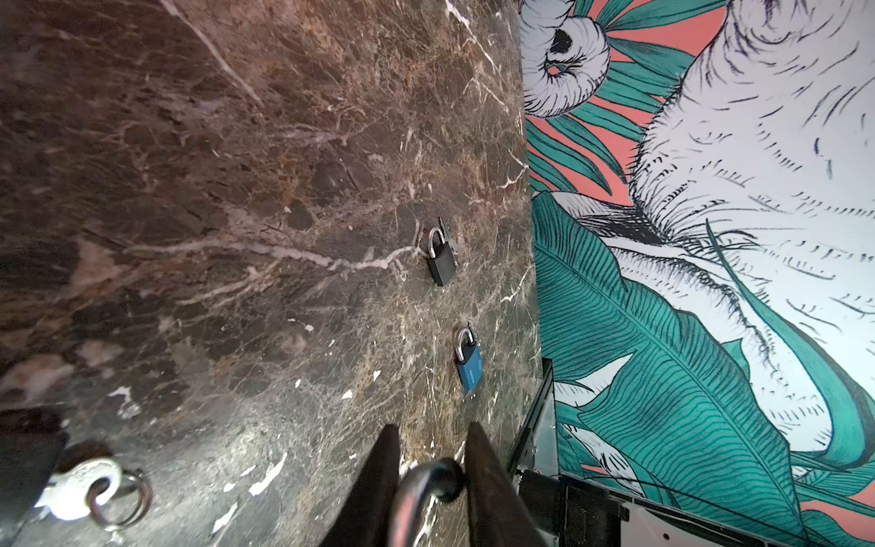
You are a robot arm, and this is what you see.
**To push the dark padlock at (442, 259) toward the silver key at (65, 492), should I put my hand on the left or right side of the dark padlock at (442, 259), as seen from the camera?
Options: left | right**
right

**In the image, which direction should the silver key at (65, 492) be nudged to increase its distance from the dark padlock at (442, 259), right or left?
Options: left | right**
left

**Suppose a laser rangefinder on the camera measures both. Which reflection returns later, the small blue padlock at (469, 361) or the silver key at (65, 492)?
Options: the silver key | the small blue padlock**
the small blue padlock

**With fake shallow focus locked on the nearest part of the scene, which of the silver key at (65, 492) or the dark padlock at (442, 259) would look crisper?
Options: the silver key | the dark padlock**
the silver key

